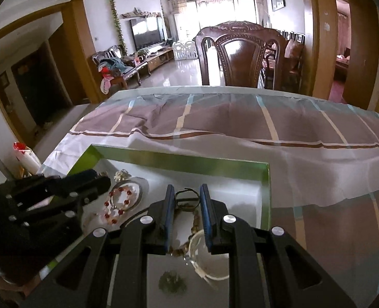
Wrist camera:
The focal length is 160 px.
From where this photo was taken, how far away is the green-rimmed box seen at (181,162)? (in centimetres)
20.1 centimetres
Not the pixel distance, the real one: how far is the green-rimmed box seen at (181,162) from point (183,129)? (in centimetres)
15.6 centimetres
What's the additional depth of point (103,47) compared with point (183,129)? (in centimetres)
207.2 centimetres
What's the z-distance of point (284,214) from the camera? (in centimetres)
17.9 centimetres
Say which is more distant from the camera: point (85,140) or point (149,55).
Point (149,55)
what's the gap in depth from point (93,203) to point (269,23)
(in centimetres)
292.4 centimetres
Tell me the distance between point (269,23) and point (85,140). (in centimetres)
555.3 centimetres
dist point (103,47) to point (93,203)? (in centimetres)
356.9 centimetres
